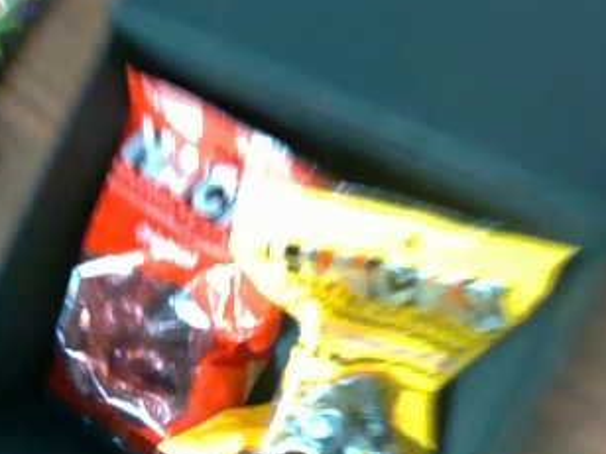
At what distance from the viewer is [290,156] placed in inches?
9.87

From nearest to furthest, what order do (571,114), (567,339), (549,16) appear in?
(571,114)
(549,16)
(567,339)

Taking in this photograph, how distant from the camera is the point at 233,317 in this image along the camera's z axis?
25.8 centimetres

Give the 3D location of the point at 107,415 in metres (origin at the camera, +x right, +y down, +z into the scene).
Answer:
(-0.088, 0.085, 0.279)

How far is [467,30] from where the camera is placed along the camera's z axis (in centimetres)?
23.0

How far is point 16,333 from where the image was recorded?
279mm

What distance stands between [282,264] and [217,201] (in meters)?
0.04

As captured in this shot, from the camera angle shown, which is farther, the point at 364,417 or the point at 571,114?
the point at 364,417

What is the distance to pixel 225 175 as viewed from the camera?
25.8cm

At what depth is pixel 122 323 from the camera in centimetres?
27.2

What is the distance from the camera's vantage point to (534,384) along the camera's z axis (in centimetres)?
26.0

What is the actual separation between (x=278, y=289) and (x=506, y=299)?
0.08 metres

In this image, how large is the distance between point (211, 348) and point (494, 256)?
11.8 cm

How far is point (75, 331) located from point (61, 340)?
0.01 m

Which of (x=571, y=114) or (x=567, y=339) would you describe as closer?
(x=571, y=114)

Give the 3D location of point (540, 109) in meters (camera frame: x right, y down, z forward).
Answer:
(0.075, -0.037, 0.211)

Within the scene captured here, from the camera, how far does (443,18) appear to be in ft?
0.77

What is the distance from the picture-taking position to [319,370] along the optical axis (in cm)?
23.9

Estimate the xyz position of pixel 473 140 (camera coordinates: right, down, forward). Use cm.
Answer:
(5.3, -2.7, 20.6)

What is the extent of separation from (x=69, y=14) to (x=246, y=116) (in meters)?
0.15

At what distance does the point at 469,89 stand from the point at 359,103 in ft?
0.12

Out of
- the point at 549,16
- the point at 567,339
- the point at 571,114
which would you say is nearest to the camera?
the point at 571,114

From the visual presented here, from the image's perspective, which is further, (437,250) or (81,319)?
(81,319)
